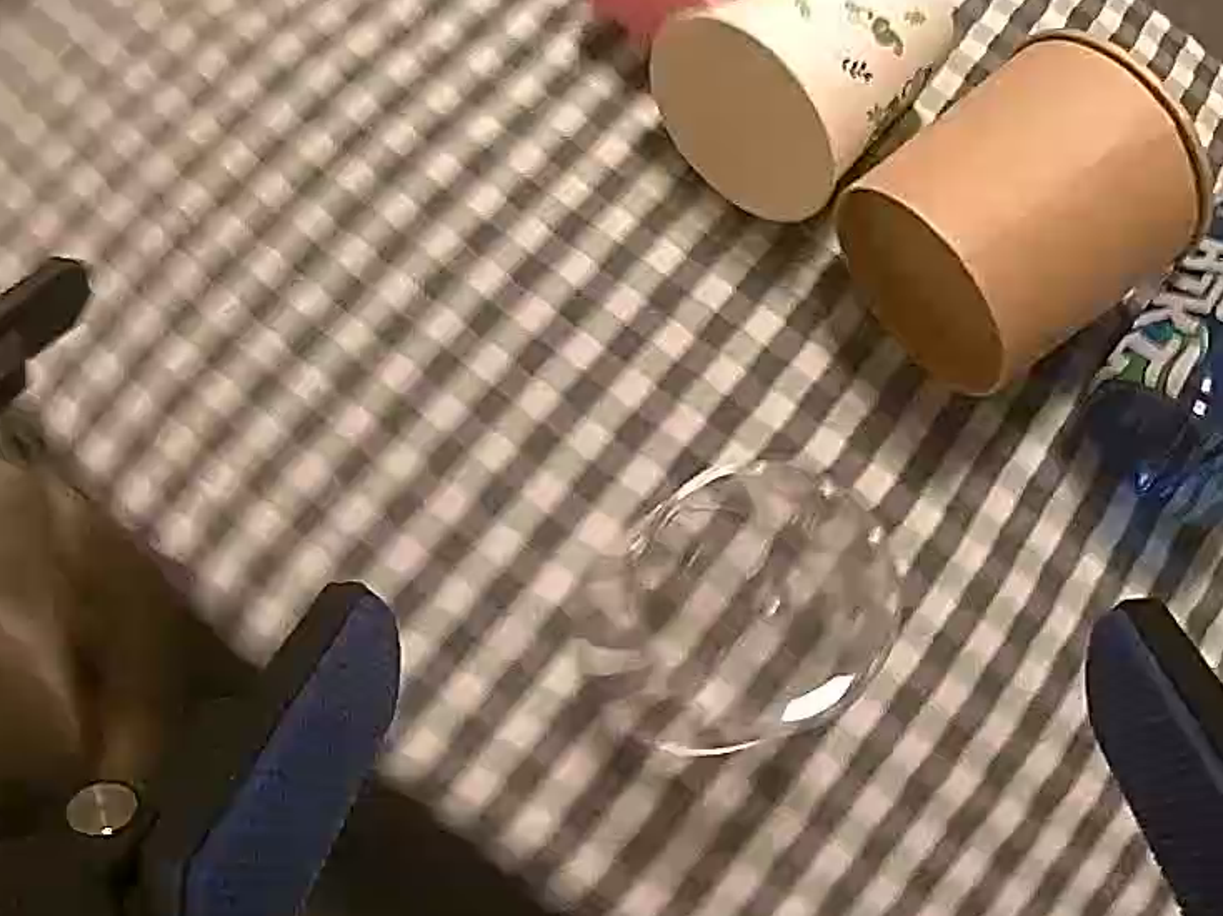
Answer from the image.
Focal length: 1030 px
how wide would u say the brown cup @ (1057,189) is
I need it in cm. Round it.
7 cm or so.
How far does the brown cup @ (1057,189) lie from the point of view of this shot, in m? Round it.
Maybe 0.27 m.
